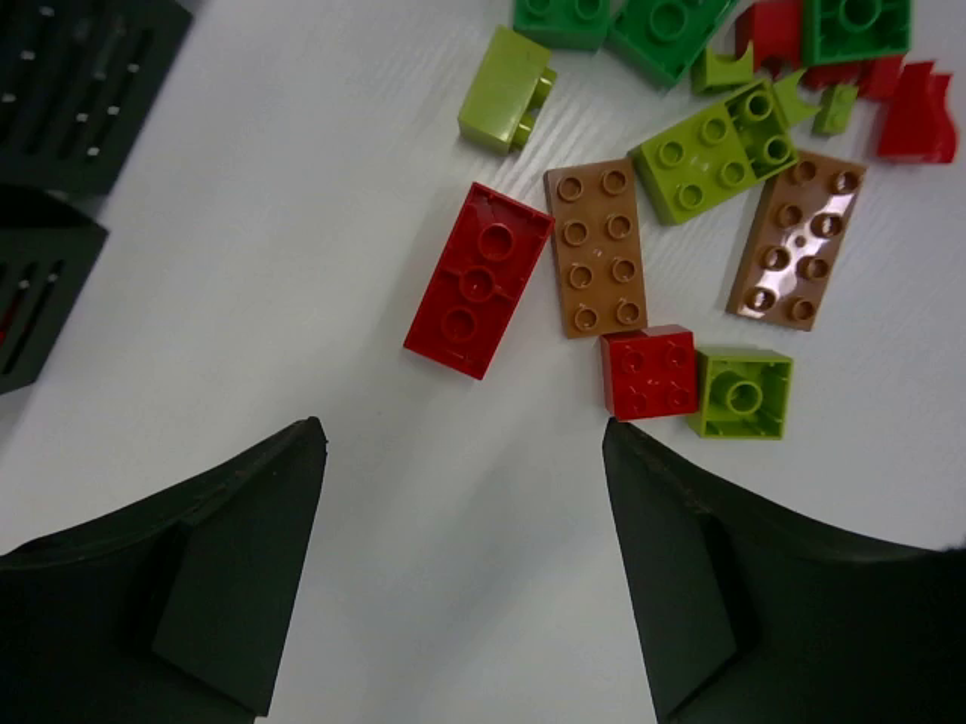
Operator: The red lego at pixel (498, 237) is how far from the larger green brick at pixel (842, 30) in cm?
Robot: roughly 13.4 centimeters
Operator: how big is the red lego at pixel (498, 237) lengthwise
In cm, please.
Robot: roughly 6.3 centimeters
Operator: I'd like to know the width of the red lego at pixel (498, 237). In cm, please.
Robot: roughly 3.1 centimeters
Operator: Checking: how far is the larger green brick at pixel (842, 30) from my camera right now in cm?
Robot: roughly 19.6 centimeters
